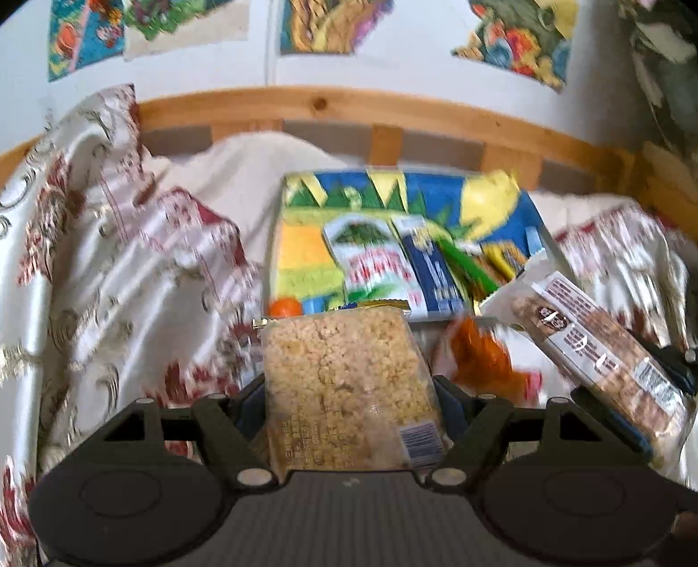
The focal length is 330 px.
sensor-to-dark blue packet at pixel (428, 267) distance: 14 inches
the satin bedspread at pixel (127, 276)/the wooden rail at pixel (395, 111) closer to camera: the satin bedspread
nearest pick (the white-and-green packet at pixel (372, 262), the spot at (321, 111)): the white-and-green packet at pixel (372, 262)
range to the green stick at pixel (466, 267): 14 inches
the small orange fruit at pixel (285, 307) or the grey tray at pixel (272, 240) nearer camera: the small orange fruit
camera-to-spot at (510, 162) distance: 19 inches
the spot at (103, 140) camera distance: 12 inches
